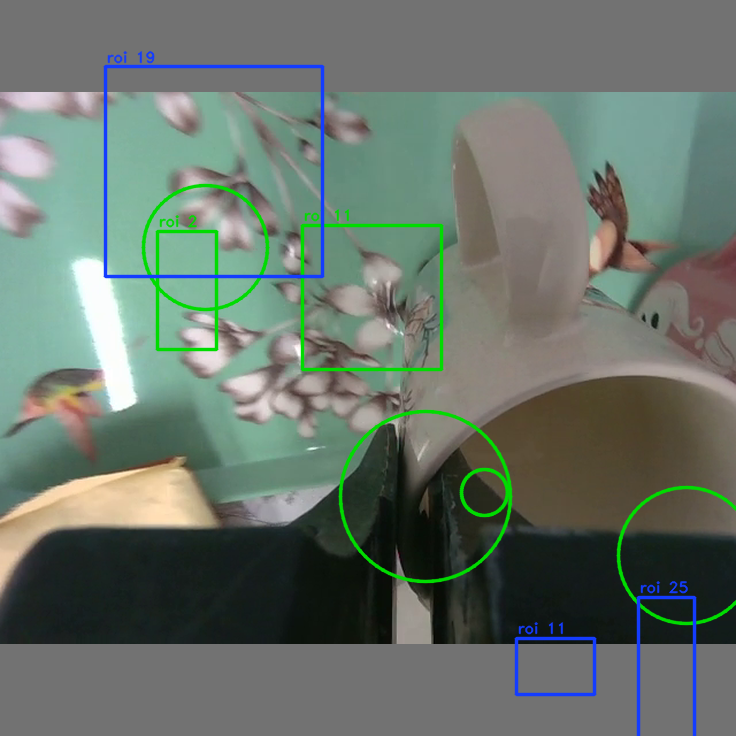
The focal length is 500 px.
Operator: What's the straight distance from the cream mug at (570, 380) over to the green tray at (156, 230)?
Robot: It's about 190 millimeters.
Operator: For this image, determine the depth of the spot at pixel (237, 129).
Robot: I'd estimate 207 millimeters.
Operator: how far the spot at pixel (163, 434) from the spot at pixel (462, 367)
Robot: It comes to 193 millimeters.
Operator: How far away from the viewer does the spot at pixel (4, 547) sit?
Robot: Roughly 237 millimeters from the viewpoint.
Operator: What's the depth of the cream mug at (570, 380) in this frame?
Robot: Around 91 millimeters.
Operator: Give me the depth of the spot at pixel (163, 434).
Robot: About 257 millimeters.
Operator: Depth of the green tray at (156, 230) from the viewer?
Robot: 220 millimeters from the camera.
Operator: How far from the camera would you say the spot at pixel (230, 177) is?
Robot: I'd say 213 millimeters.
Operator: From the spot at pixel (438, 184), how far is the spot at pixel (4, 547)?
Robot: 253 millimeters
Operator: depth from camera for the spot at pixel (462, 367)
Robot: I'd say 112 millimeters.
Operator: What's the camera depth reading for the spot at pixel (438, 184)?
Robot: Somewhere near 219 millimeters.
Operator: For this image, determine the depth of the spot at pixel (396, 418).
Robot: 264 millimeters or so.
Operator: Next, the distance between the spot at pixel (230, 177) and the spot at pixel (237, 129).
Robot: Roughly 19 millimeters.
